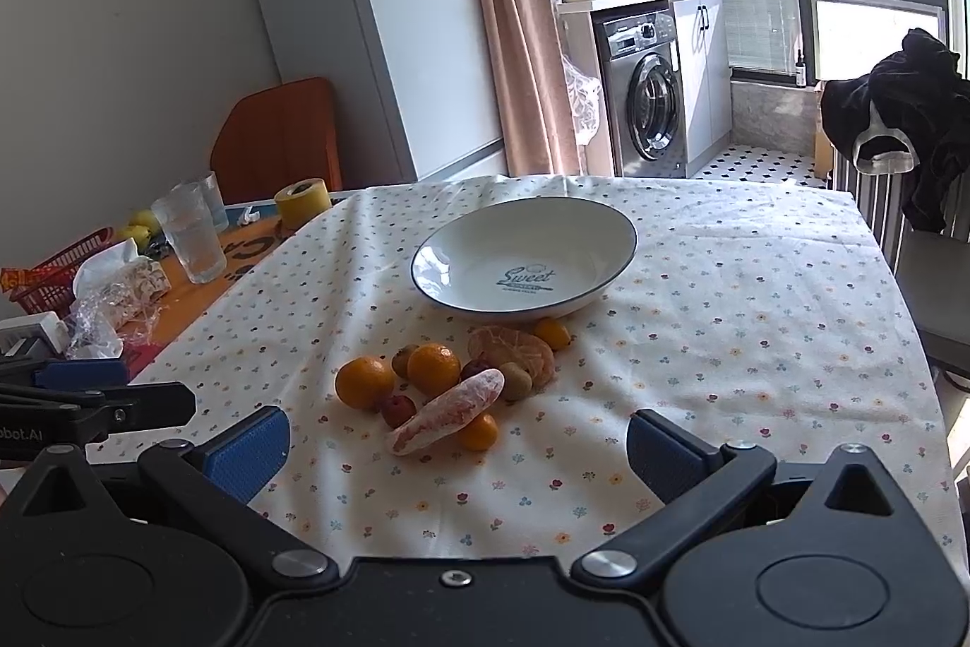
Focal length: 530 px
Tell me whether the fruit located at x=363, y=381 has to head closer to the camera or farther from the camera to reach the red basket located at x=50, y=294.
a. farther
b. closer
a.

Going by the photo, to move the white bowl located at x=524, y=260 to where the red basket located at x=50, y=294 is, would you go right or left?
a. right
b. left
b.

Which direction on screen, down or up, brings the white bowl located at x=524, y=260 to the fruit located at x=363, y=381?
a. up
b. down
b.

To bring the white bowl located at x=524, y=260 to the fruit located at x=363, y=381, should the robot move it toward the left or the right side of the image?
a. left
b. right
a.

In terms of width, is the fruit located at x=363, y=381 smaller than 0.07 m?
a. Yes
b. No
a.

